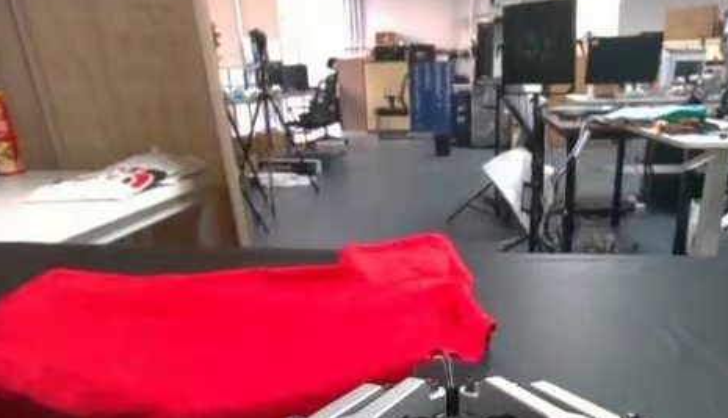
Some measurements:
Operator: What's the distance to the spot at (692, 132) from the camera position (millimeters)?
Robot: approximately 1440 mm
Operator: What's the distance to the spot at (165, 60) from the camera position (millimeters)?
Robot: approximately 1530 mm
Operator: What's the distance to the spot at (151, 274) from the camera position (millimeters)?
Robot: approximately 649 mm
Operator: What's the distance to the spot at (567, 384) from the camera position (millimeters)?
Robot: approximately 362 mm
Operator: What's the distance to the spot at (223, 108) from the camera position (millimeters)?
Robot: approximately 1154 mm
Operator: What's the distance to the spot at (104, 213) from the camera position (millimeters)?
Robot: approximately 1025 mm
